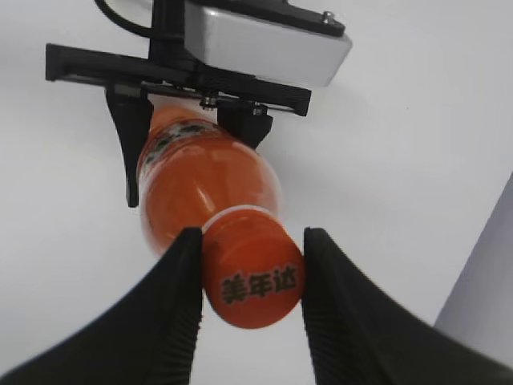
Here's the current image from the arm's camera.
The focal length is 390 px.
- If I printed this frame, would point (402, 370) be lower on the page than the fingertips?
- Yes.
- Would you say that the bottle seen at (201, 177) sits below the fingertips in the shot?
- No.
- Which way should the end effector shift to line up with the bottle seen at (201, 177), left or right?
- My answer: left.
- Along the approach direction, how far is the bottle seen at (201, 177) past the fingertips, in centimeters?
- Approx. 3.4 cm.
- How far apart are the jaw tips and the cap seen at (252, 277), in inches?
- I estimate 0.5 in.
